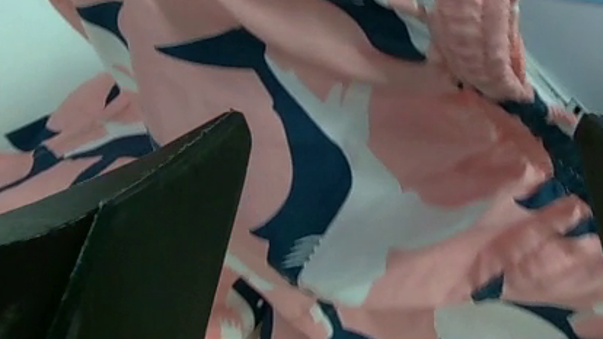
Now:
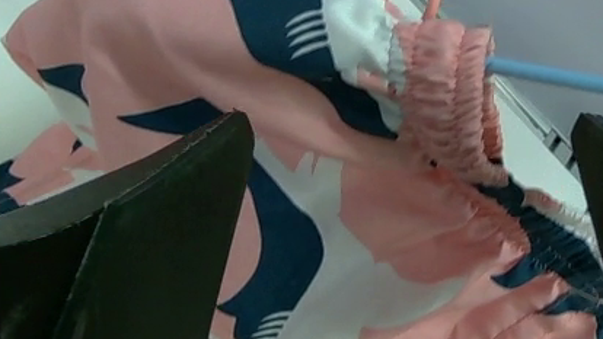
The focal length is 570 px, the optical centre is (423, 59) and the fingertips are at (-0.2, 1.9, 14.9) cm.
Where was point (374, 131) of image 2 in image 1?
[403, 54]
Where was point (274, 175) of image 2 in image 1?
[305, 105]
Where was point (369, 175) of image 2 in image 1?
[397, 100]
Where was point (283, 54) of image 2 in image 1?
out of view
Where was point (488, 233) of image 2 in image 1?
[512, 155]
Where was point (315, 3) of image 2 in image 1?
out of view
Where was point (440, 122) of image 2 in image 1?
[468, 38]
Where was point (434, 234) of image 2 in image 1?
[460, 158]
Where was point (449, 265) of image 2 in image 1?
[474, 188]
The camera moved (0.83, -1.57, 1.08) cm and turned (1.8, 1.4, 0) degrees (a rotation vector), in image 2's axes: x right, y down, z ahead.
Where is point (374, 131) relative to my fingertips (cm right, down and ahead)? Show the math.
Same point in image 1: (403, 54)
Lens distortion: small
Corrected for the turn = (403, 54) rotated by (-1.8, -1.4, 0) degrees = (389, 72)
Parallax in y = 72 - 131 = -59 px
Pixels from centre = 72 - 59 = 13 px
Depth = (focal length * move down - pixels from centre * move ahead) / parallax = (570 * (-1.57) - 13 * 1.08) / (-59) = (-894.9 - 14.04) / (-59) = -908.94 / (-59) = 15.4 cm
Right of the camera = (x - centre x) * depth / focal length = (374 - 423) * 15.4 / 570 = -1.3 cm
Down from the camera = (y - centre y) * depth / focal length = (131 - 59) * 15.4 / 570 = 1.9 cm
Offset = (right, down, depth) - fingertips = (-1.3, 1.9, 15.4) - (-0.2, 1.9, 14.9) = (-1.1, 0.0, 0.5) cm
Is that point where the fingertips would close? yes
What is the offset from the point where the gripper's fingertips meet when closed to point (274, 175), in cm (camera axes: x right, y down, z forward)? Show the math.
Same point in image 1: (305, 105)
Lens distortion: small
Corrected for the turn = (305, 105) rotated by (-1.8, -1.4, 0) degrees = (290, 123)
Parallax in y = 123 - 175 = -52 px
Pixels from centre = 123 - 59 = 64 px
Depth = (focal length * move down - pixels from centre * move ahead) / parallax = (570 * (-1.57) - 64 * 1.08) / (-52) = (-894.9 - 69.12) / (-52) = -964.02 / (-52) = 18.5 cm
Right of the camera = (x - centre x) * depth / focal length = (274 - 423) * 18.5 / 570 = -4.8 cm
Down from the camera = (y - centre y) * depth / focal length = (175 - 59) * 18.5 / 570 = 3.8 cm
Offset = (right, down, depth) - fingertips = (-4.8, 3.8, 18.5) - (-0.2, 1.9, 14.9) = (-4.6, 1.9, 3.6) cm
Is that point where the fingertips would close? no
